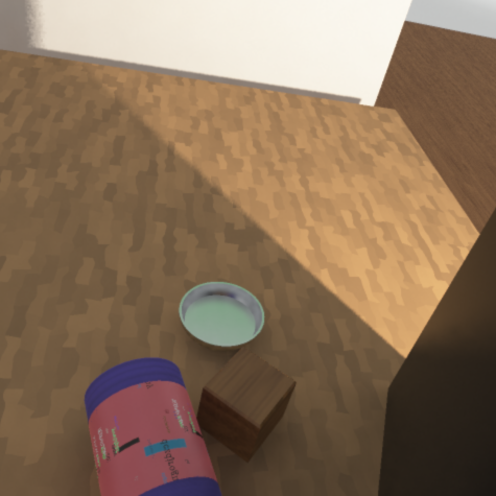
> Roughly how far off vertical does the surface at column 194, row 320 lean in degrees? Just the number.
90
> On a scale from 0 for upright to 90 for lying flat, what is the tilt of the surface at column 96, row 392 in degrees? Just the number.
35
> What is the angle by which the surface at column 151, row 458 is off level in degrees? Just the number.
11
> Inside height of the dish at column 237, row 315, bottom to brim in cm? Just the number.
0.9
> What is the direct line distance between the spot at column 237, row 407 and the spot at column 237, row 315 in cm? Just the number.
10.3
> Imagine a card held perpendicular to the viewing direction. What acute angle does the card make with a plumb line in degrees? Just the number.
40
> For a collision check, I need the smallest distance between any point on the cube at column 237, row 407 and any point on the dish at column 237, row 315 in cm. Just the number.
2.0
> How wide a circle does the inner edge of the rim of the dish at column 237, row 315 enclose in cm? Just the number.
5.6
